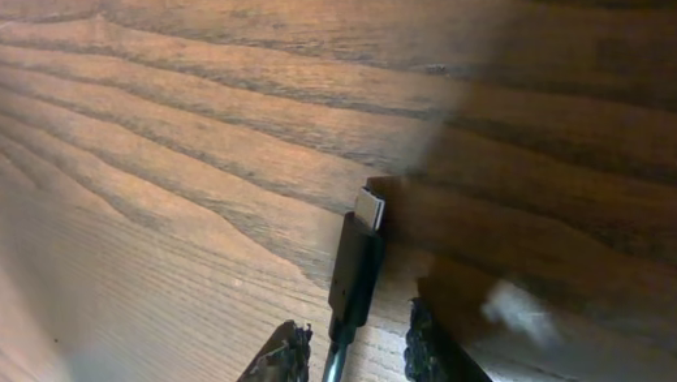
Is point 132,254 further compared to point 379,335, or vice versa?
point 132,254

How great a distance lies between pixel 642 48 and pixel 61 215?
0.216 m

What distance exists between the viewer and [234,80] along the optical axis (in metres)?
0.102

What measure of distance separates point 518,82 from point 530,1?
0.012 meters

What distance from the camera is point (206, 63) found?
0.106 meters

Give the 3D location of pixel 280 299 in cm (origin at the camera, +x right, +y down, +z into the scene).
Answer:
(-1.6, 3.1, 12.0)

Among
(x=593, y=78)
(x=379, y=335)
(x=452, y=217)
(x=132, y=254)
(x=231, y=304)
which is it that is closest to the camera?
(x=593, y=78)

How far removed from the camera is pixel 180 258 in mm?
144

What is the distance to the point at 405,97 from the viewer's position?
79mm

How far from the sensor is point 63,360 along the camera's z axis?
0.879 feet

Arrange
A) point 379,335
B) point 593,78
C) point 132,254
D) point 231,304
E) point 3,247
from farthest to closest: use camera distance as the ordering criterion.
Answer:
point 3,247, point 132,254, point 231,304, point 379,335, point 593,78

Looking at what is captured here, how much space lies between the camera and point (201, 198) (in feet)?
0.413

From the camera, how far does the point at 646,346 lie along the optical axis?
0.225ft

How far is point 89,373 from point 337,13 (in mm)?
263

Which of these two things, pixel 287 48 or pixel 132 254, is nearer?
pixel 287 48

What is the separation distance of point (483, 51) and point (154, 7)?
0.283 ft

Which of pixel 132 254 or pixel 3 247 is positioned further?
pixel 3 247

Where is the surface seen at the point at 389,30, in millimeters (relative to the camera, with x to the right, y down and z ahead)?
(9, -29, 76)

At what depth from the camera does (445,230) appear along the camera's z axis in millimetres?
83

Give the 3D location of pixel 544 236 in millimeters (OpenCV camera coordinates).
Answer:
(36, 8, 73)

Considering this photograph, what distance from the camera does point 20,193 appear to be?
0.212 metres

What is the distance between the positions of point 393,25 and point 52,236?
0.206 metres
